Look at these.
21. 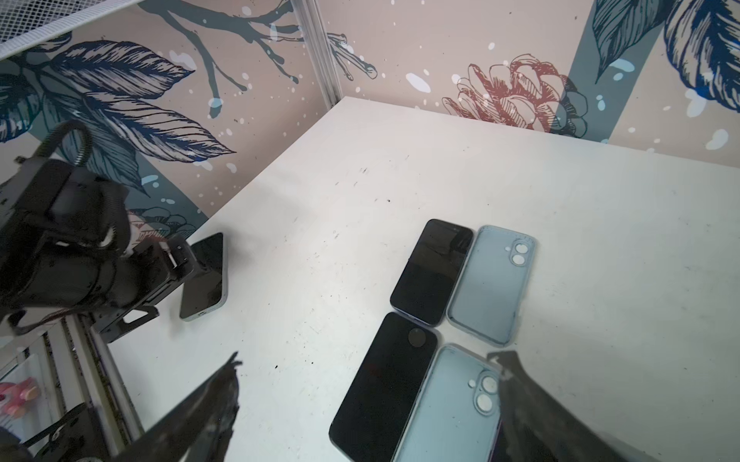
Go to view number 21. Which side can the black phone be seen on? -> left
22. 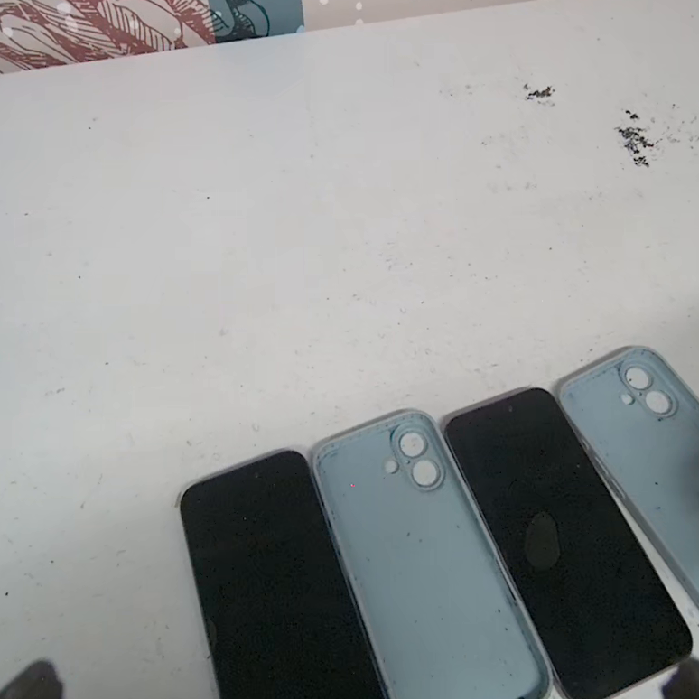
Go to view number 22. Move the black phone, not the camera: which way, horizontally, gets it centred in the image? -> left
